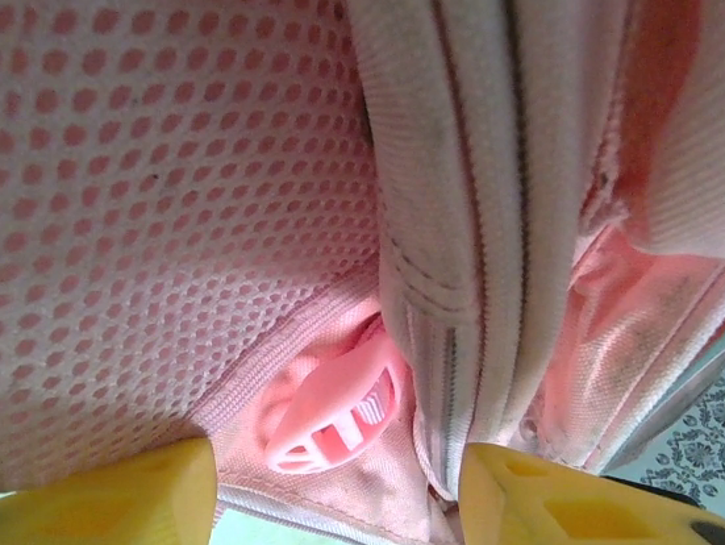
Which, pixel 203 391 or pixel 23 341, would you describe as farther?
pixel 203 391

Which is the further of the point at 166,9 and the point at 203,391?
the point at 203,391

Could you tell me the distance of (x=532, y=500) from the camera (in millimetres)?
70

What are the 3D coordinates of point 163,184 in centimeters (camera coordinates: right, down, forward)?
(-2.4, -1.1, 6.2)

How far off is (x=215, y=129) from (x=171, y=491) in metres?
0.050

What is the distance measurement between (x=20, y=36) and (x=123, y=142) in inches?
0.53

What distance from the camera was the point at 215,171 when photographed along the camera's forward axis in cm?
6.6

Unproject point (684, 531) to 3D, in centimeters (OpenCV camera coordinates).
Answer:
(3.9, 3.1, 6.4)

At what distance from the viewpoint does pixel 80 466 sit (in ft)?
0.241

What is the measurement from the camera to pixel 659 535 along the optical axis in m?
0.063

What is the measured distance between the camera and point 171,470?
0.249ft

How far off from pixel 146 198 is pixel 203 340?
0.025 meters

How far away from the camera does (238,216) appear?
7.2 cm

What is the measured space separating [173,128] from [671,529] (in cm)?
7.7

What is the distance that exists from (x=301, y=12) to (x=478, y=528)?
80 mm

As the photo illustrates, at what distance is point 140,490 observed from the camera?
7.0 cm

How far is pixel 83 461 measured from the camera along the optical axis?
0.073 meters

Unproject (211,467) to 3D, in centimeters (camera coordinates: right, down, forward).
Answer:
(-2.6, 3.4, 8.8)

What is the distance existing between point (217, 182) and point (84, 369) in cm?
3.0

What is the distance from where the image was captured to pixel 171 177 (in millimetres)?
62

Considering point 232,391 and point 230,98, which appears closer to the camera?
point 230,98
